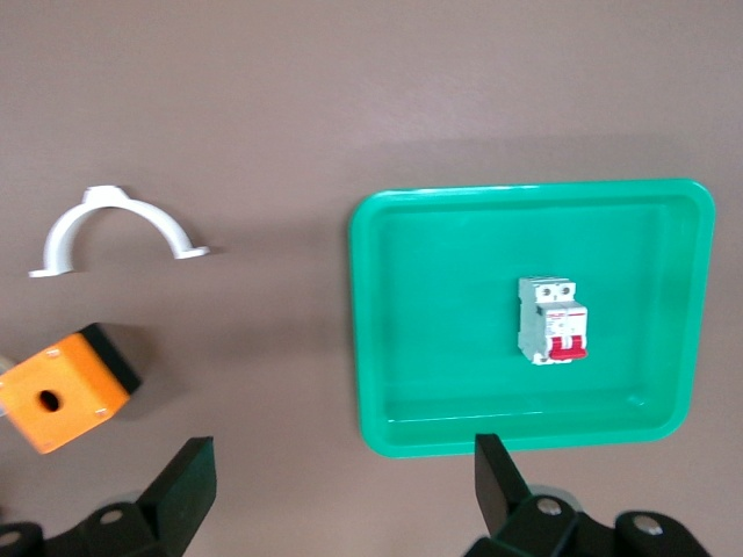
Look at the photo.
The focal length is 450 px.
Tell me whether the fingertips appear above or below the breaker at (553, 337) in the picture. below
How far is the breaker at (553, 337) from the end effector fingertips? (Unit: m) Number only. 0.272
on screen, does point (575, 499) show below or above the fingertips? below
